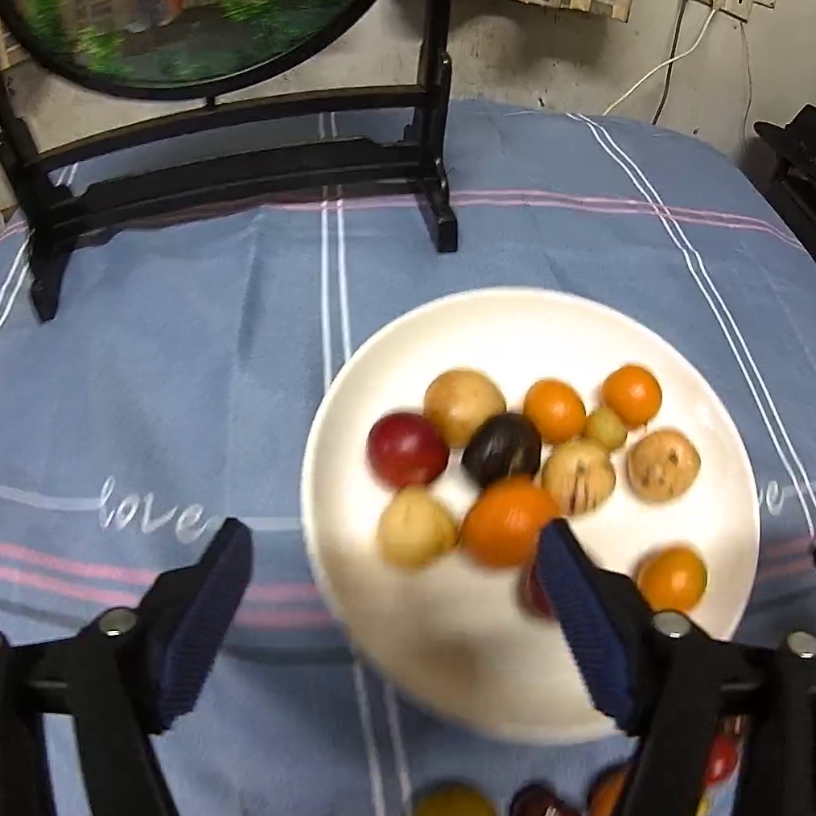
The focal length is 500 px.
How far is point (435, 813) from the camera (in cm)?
15.0
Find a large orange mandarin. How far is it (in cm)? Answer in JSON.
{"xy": [506, 517], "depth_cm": 20.7}
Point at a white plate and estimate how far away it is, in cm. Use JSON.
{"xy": [448, 630], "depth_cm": 21.5}
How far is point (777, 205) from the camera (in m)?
0.869
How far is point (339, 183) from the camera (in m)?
0.383
